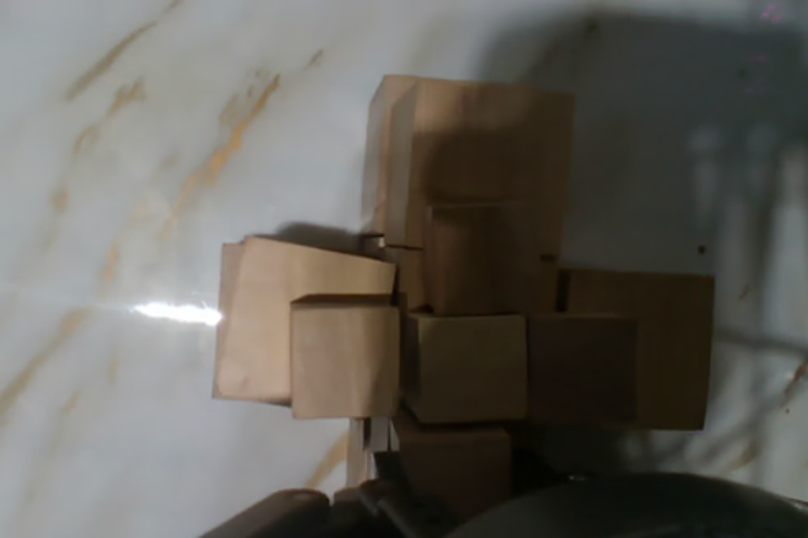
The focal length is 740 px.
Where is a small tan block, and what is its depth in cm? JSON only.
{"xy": [344, 331], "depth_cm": 20.7}
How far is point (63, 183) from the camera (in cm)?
32.6
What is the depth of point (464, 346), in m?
0.202
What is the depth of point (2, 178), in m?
0.325
